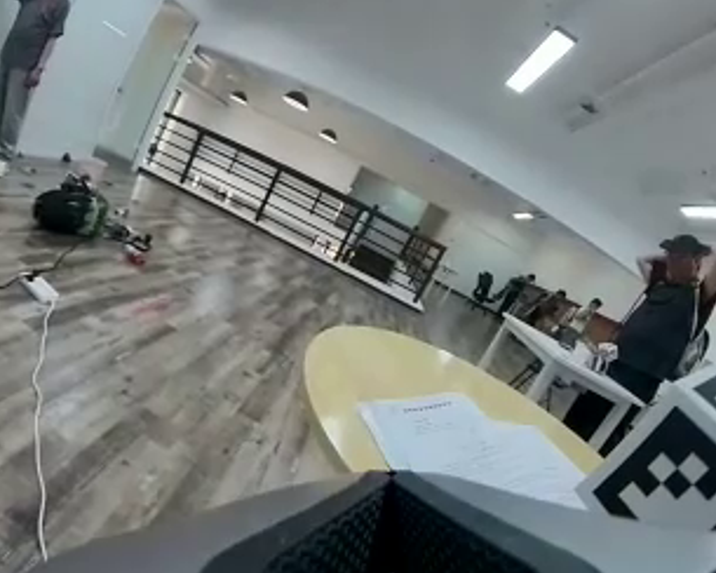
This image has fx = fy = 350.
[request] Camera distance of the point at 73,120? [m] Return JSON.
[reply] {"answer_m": 3.335}
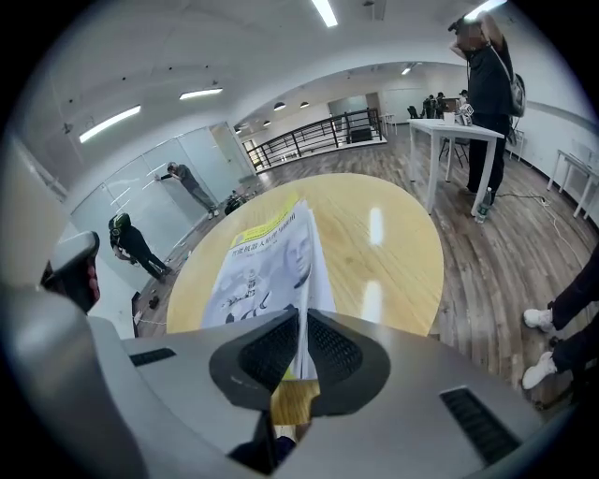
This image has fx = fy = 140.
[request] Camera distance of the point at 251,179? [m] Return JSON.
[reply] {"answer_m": 4.922}
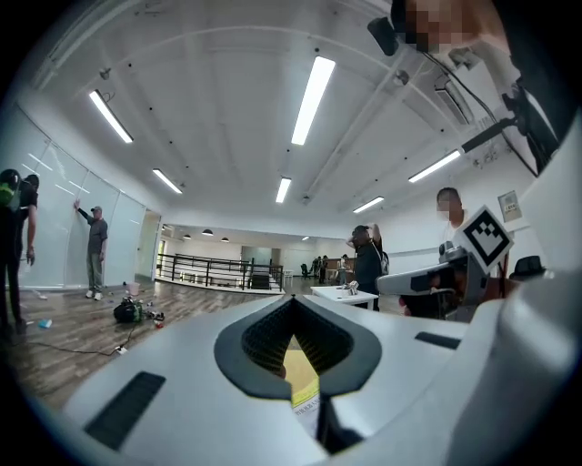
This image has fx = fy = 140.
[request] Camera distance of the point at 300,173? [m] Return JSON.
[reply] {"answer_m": 3.739}
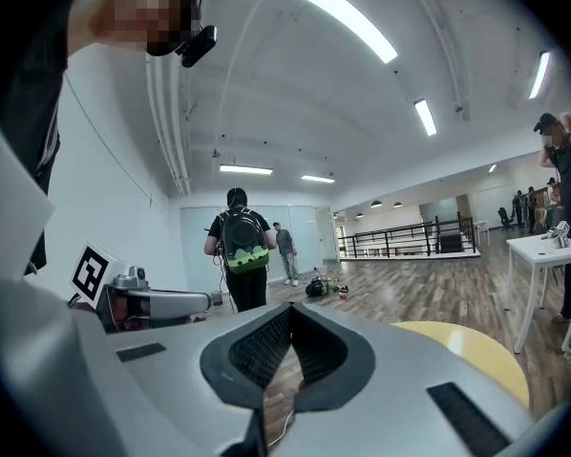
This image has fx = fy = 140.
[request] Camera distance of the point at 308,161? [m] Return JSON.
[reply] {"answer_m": 4.289}
